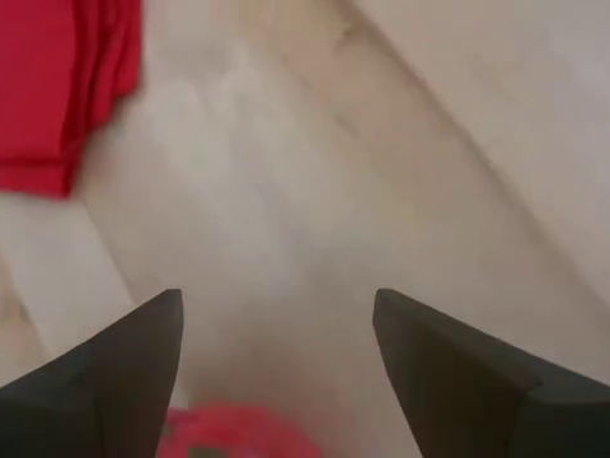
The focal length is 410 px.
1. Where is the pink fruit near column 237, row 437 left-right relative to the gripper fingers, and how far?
0.014 m left
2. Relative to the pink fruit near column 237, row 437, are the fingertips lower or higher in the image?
higher
